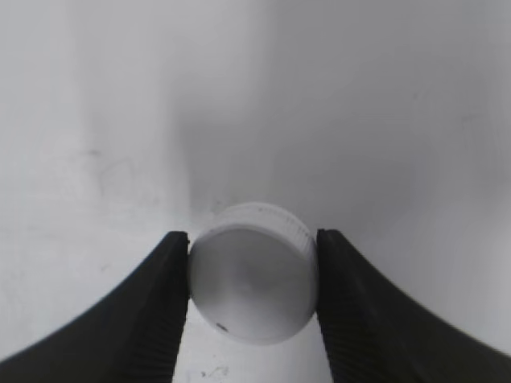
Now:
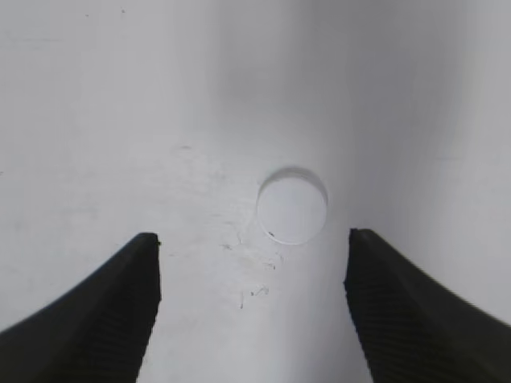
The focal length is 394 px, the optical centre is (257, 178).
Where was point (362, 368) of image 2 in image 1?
out of view
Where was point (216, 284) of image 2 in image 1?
hidden
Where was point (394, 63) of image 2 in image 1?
[441, 21]
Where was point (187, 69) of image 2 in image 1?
[85, 27]
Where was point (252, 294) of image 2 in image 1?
[203, 374]
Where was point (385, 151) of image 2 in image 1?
[415, 169]
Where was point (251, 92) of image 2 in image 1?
[195, 68]
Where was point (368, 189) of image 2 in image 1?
[385, 228]
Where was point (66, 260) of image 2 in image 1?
out of view
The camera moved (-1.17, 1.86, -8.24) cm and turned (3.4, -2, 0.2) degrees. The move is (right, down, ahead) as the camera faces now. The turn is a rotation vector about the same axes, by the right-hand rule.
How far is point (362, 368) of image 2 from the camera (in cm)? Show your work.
Same point in image 1: out of view, so can't triangulate
Estimated depth: about 24.1 cm
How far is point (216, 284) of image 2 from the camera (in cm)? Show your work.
Same point in image 1: hidden, so can't triangulate
Estimated depth: about 23.9 cm
